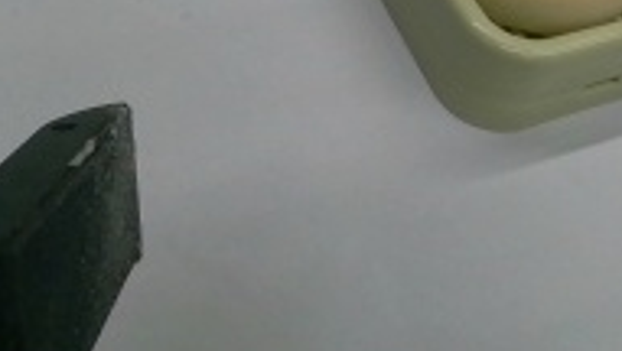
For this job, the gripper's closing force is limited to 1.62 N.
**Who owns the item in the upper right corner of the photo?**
The photo cannot show this.

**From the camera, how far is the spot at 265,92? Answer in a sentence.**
Seen from the camera, the spot at 265,92 lies at a depth of 20.9 cm.

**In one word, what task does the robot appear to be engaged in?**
Grasping

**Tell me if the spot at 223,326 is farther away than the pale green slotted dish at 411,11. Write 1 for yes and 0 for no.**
0

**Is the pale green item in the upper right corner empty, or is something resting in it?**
It is not empty, as something pale and rounded is resting in it.

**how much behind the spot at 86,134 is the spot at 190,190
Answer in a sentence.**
How much farther the spot at 190,190 is than the spot at 86,134 from the camera: 10.7 cm.

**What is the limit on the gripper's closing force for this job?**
The gripper's closing force is limited to 1.62 N.

